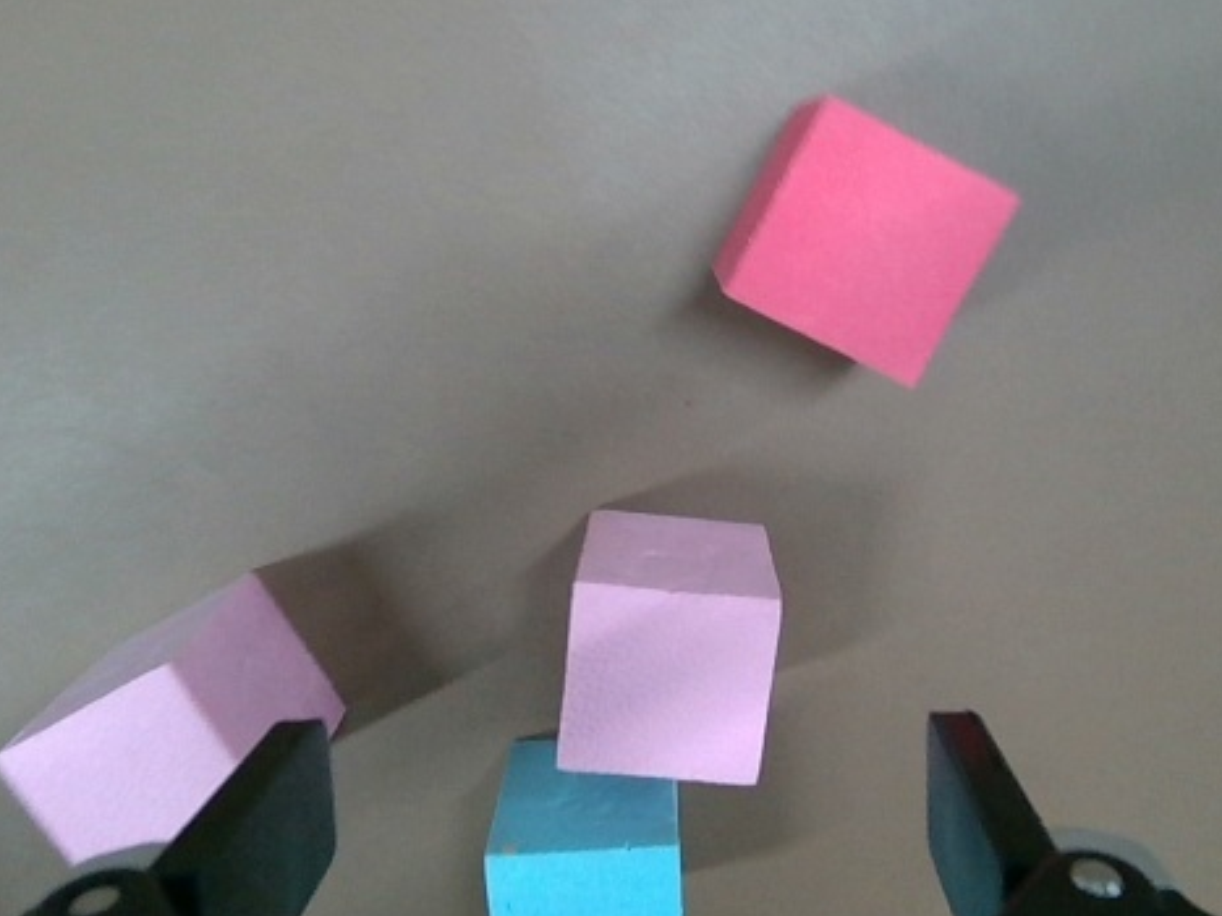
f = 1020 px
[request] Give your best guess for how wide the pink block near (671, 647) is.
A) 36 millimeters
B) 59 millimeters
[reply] B
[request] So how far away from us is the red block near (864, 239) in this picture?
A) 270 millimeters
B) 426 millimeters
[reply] A
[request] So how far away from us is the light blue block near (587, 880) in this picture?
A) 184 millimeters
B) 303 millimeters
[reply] B
